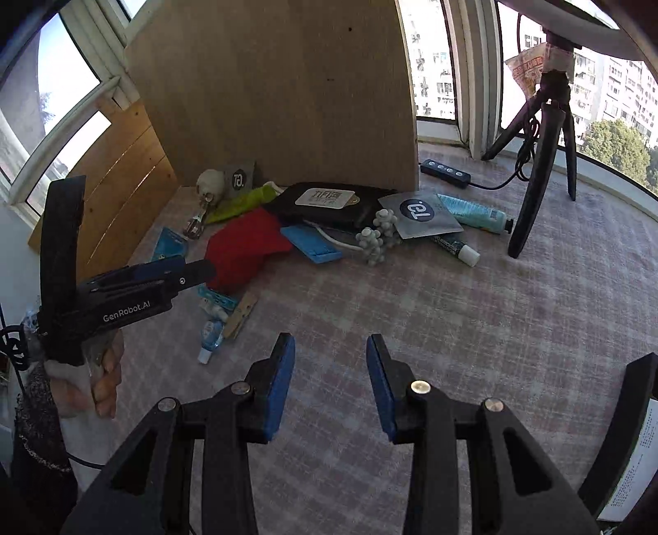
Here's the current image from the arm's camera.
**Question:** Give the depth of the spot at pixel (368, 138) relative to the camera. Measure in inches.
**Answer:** Approximately 9.8 inches

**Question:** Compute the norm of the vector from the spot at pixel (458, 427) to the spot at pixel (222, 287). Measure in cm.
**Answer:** Approximately 27.3 centimetres

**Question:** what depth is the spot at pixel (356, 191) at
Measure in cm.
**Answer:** Approximately 28.6 centimetres

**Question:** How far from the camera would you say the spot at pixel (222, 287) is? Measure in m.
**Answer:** Approximately 0.277 metres

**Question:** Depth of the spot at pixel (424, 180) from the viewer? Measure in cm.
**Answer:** Approximately 29.5 centimetres

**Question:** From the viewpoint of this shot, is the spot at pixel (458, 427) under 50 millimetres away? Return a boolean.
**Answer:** False

